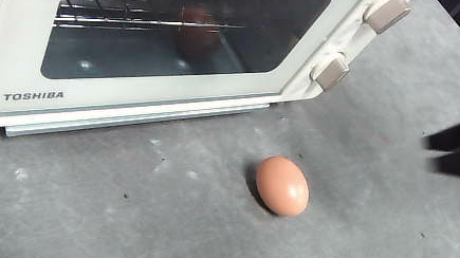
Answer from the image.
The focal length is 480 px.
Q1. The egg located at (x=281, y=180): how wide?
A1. 4.8 cm

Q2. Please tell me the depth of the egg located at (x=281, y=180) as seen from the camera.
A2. 43.4 cm

